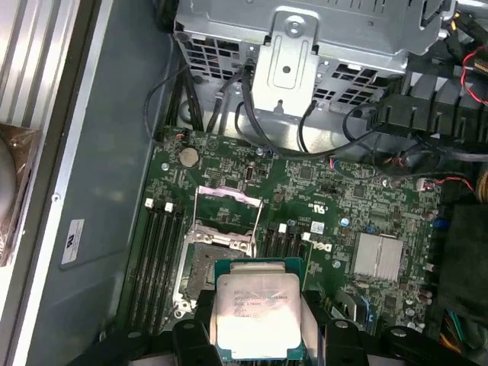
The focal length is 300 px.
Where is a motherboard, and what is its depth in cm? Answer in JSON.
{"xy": [358, 229], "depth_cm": 31.2}
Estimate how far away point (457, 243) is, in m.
0.268
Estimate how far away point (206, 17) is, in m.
0.246
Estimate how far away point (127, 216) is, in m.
0.293
